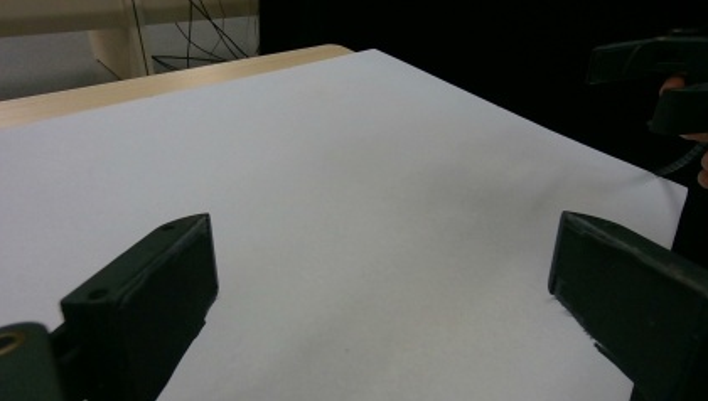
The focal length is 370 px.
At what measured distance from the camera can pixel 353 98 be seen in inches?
20.19

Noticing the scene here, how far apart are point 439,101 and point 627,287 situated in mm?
517

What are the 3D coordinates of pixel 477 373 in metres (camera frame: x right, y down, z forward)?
(0.080, 0.111, 0.234)

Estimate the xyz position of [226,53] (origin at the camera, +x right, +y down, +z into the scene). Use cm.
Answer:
(-74.0, -85.9, 212.1)

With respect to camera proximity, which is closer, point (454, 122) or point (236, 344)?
point (236, 344)

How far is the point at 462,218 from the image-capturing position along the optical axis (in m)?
0.354

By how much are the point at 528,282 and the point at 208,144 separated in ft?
1.076

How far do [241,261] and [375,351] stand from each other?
4.55 inches

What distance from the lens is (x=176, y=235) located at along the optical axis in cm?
7.8

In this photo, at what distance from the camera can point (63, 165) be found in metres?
0.314

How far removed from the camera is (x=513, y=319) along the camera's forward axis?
272 millimetres

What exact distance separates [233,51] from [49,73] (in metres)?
0.885

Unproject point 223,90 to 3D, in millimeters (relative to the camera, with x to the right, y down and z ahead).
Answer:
(-167, -141, 467)

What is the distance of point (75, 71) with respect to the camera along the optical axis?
180.5 centimetres

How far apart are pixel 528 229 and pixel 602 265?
0.992 ft

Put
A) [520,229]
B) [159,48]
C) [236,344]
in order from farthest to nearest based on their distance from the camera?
1. [159,48]
2. [520,229]
3. [236,344]

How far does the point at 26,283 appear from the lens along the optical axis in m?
0.229

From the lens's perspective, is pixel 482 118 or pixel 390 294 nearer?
pixel 390 294

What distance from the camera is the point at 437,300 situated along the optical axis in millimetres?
273

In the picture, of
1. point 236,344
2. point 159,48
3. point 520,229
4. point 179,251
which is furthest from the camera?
point 159,48

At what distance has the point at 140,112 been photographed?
0.395 m

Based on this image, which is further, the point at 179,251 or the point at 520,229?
the point at 520,229

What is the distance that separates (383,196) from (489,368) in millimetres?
177
